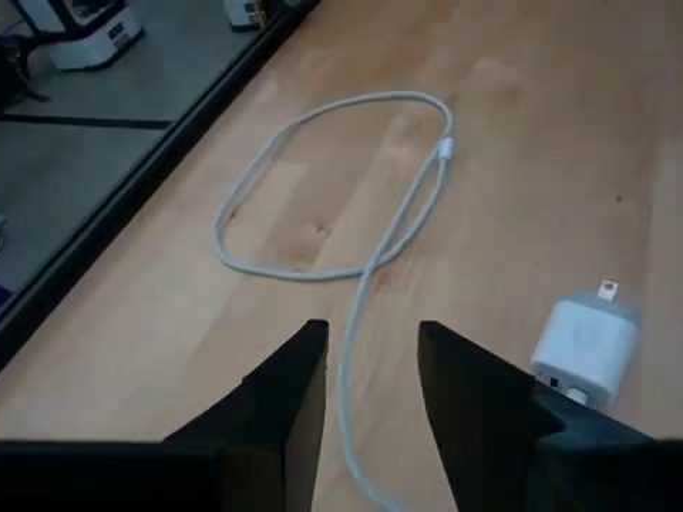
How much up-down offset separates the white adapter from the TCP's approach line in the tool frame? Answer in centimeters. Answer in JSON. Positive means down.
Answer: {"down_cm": 4.6}
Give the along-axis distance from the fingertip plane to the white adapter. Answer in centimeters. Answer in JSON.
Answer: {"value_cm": 7.5}
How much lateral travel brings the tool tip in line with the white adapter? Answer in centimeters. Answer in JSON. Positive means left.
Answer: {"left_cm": -10.1}
